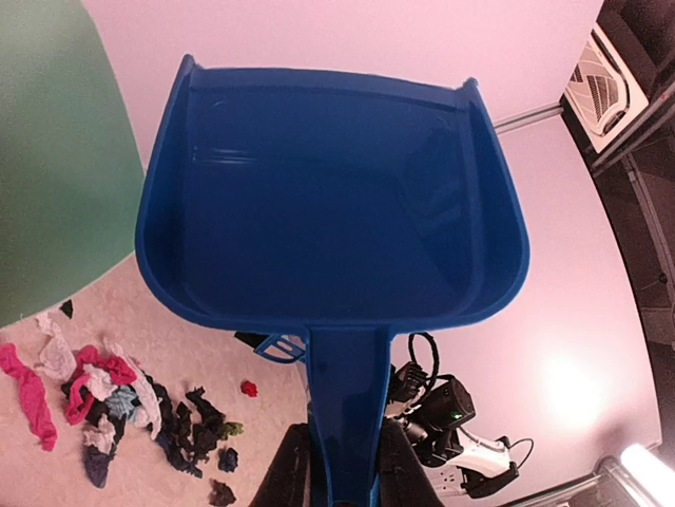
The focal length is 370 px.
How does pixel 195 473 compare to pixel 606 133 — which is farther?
pixel 606 133

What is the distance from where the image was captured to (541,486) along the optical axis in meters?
0.791

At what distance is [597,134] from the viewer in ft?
7.480

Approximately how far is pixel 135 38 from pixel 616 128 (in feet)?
9.370

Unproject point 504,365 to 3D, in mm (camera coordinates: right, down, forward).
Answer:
(429, 288, 870)

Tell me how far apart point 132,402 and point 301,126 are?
427 mm

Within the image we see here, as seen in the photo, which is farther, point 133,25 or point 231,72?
point 133,25

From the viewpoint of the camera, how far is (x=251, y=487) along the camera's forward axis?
561 millimetres

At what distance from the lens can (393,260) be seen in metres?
0.122

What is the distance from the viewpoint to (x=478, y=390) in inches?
34.66

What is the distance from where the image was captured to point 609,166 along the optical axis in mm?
2570

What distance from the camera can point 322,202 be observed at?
125 mm

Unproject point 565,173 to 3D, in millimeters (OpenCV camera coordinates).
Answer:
(623, -220, 877)

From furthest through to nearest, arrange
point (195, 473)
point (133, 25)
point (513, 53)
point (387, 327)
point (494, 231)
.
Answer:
point (513, 53) > point (195, 473) > point (133, 25) > point (494, 231) > point (387, 327)

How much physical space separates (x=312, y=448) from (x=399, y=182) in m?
0.092

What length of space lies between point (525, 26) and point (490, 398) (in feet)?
2.826

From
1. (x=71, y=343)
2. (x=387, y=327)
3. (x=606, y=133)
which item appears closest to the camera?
(x=387, y=327)

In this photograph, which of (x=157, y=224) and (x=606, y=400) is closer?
(x=157, y=224)

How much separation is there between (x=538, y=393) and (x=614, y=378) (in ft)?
0.763

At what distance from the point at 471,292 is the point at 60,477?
16.79 inches

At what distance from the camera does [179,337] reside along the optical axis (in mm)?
558

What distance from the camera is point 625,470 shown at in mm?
641

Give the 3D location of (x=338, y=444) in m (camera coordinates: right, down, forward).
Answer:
(0.000, 0.044, 0.080)
